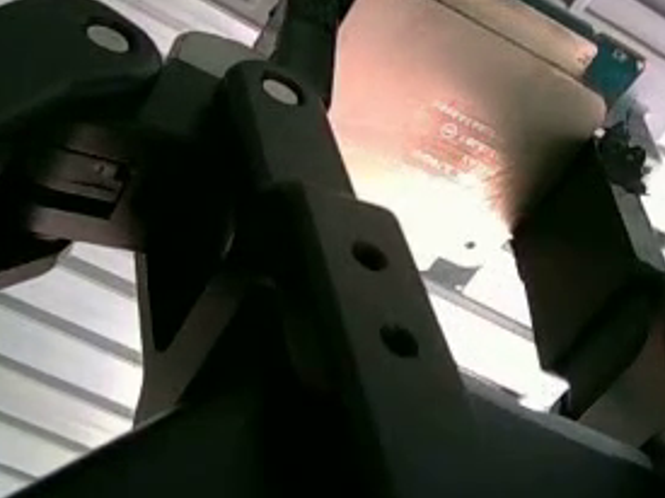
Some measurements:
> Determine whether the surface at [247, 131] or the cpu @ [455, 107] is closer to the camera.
The surface at [247, 131].
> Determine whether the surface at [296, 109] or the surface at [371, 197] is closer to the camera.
The surface at [296, 109].
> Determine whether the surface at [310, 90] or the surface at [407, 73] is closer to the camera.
The surface at [310, 90].
